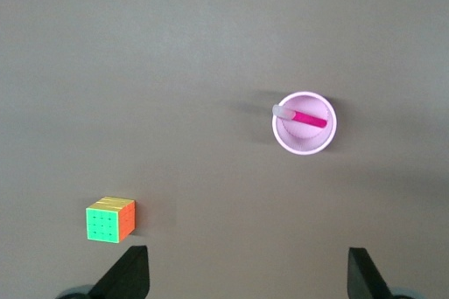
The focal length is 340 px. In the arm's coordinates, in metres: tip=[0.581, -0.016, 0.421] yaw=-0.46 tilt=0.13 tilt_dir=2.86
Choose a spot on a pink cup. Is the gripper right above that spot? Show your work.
Pink cup: at (298, 138)
Going straight down, the gripper lands at: (296, 148)
Gap right in the image ≈ 0.005 m
Gap up in the image ≈ 0.018 m
Image right, in the arm's axes = (cos(yaw), sin(yaw)) = (cos(-0.46), sin(-0.46)) = (0.896, -0.444)
Image up, in the arm's axes = (-sin(yaw), cos(yaw)) = (0.444, 0.896)
Move = gap right × image right + gap up × image up = 0.005 × (0.896, -0.444) + 0.018 × (0.444, 0.896) = (0.012, 0.014) m
New position = tip + move = (0.581, -0.016) + (0.012, 0.014) = (0.593, -0.002) m
Length of the move = √(0.012² + 0.014²) = 0.018 m
Lined up (within 0.02 m)? 0.018 < 0.02, so yes
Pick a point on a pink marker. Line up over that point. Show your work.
Pink marker: at (281, 112)
Going straight down, the gripper lands at: (296, 148)
Gap right in the image ≈ -0.015 m
Gap up in the image ≈ 0.065 m
Image right, in the arm's axes = (cos(yaw), sin(yaw)) = (cos(-0.46), sin(-0.46)) = (0.896, -0.444)
Image up, in the arm's axes = (-sin(yaw), cos(yaw)) = (0.444, 0.896)
Move = gap right × image right + gap up × image up = -0.015 × (0.896, -0.444) + 0.065 × (0.444, 0.896) = (0.015, 0.065) m
New position = tip + move = (0.581, -0.016) + (0.015, 0.065) = (0.596, 0.049) m
Length of the move = √(0.015² + 0.065²) = 0.067 m
Already lined up (within 0.02 m)? 0.067 ≥ 0.02, so no
